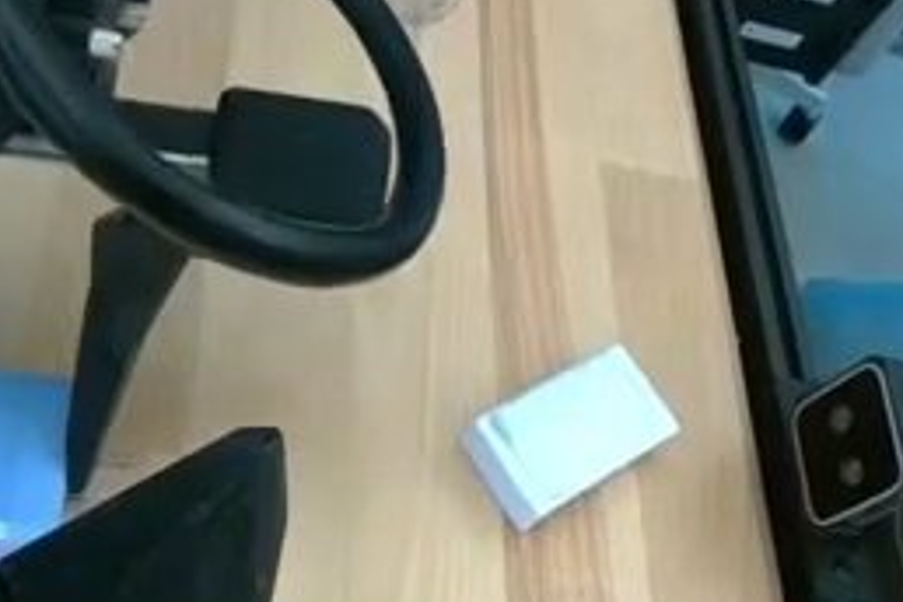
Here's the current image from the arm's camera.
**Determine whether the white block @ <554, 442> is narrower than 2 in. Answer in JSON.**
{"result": true}

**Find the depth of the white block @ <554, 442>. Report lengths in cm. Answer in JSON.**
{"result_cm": 33.7}

